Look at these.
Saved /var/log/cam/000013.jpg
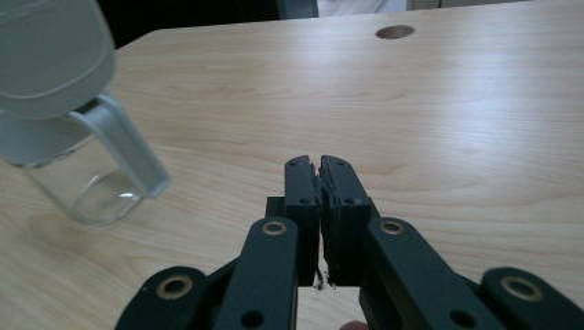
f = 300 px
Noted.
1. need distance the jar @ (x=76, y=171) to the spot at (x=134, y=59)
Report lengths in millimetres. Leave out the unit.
321
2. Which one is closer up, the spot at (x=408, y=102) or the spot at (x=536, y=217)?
spot at (x=536, y=217)
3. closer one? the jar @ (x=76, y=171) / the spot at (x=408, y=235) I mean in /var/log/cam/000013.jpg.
spot at (x=408, y=235)
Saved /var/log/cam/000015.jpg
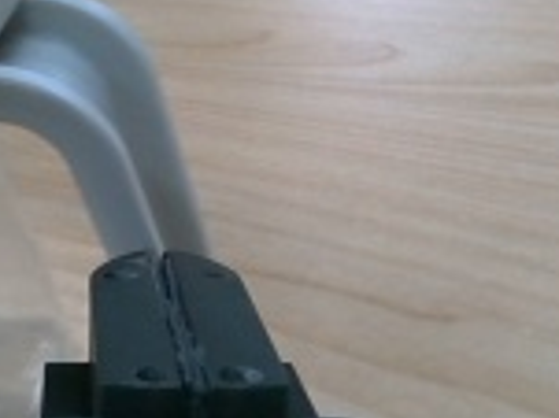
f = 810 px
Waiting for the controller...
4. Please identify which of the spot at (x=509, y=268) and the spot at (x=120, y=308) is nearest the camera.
spot at (x=120, y=308)
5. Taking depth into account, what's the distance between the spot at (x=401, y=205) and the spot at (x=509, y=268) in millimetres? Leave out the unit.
30
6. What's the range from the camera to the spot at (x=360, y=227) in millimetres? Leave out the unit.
198
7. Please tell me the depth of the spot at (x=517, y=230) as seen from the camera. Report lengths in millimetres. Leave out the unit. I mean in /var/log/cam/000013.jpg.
162
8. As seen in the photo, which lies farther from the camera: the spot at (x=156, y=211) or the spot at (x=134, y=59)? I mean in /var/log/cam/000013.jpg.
spot at (x=134, y=59)
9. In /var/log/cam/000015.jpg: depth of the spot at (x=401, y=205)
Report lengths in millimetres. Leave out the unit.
202
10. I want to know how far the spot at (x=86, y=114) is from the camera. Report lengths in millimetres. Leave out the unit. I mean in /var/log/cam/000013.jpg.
172
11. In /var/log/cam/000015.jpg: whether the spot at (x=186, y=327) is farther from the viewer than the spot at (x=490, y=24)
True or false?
False.
